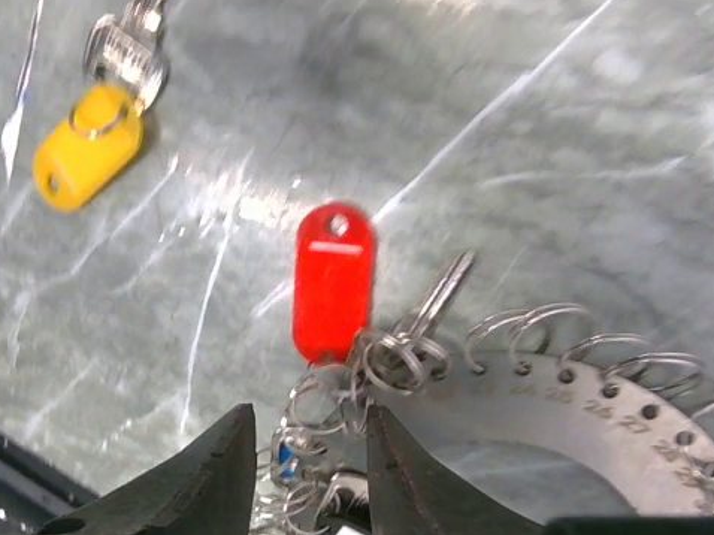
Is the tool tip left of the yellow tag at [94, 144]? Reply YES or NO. NO
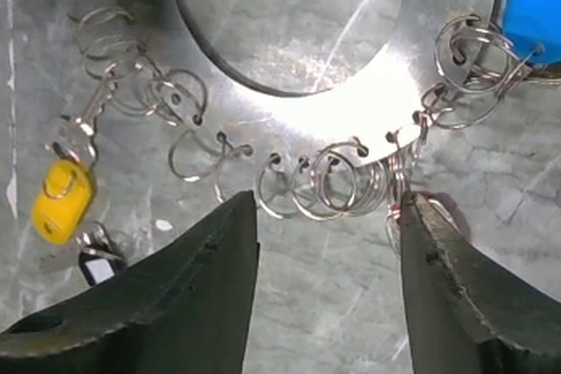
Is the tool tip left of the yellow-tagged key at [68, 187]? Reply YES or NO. NO
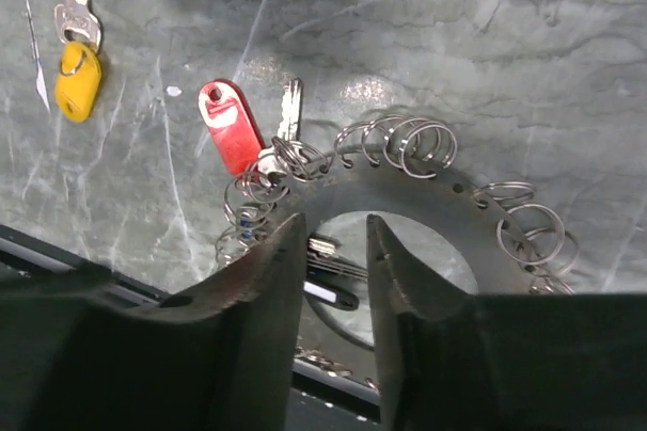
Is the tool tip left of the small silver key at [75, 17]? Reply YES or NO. NO
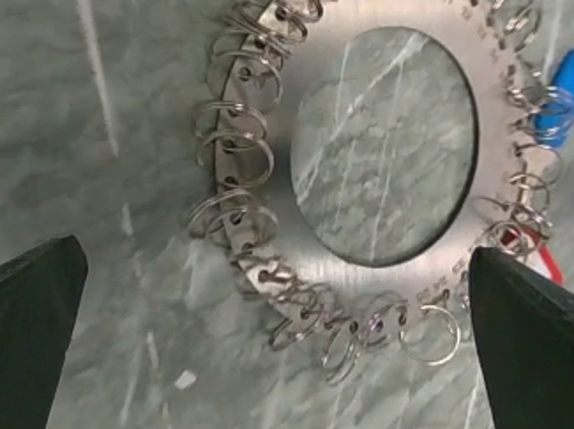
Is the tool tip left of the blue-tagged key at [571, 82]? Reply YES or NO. YES
